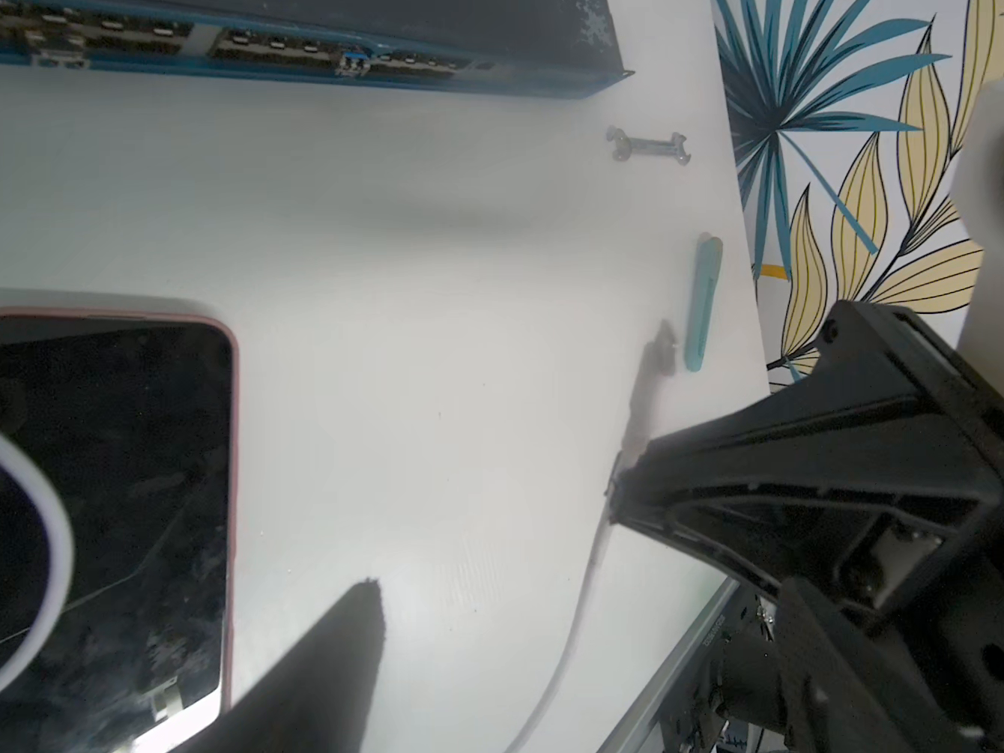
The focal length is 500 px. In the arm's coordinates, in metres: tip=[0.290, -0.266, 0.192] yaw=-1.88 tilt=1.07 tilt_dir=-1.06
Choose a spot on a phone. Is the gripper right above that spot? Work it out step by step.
Phone: pixel (106, 394)
Going straight down, the gripper lands at: (238, 515)
Offset right in the picture ≈ -0.046 m
Offset up in the picture ≈ 0.042 m
Picture right, in the arm's axes = (cos(yaw), sin(yaw)) = (cos(-1.88), sin(-1.88)) = (-0.304, -0.953)
Picture up, in the arm's axes = (-sin(yaw), cos(yaw)) = (0.953, -0.304)
Move = offset right × picture right + offset up × picture up = -0.046 × (-0.304, -0.953) + 0.042 × (0.953, -0.304) = (0.054, 0.031) m
Target = tip + move = (0.290, -0.266) + (0.054, 0.031) = (0.344, -0.235) m
Distance to move = √(0.054² + 0.031²) = 0.062 m
Lined up (within 0.02 m)? 0.062 ≥ 0.02, so no
